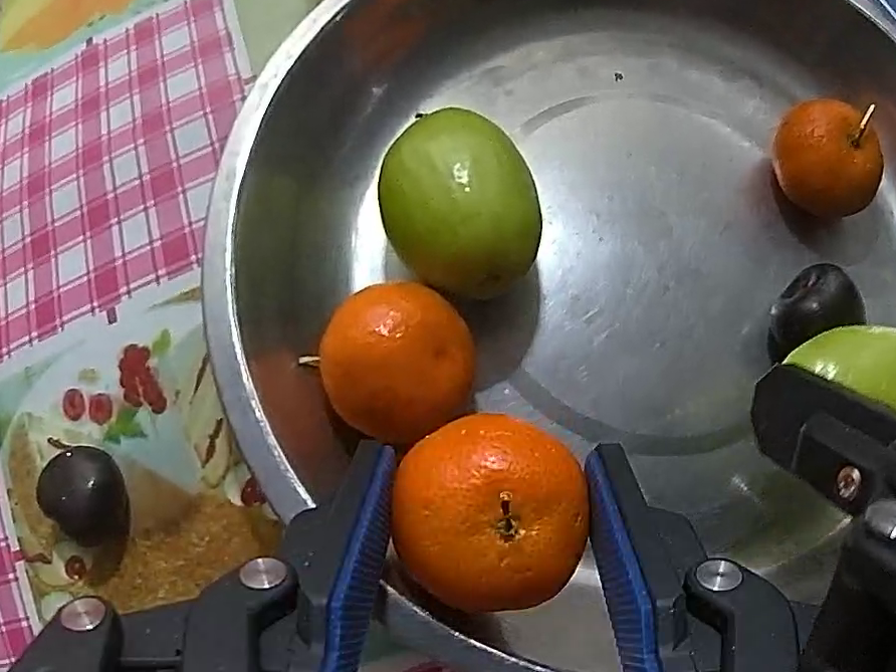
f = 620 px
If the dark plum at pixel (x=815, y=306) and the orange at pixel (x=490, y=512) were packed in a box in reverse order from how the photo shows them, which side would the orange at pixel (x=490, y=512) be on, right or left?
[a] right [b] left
a
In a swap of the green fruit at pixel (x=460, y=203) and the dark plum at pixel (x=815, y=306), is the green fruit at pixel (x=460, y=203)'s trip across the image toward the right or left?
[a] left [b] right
b
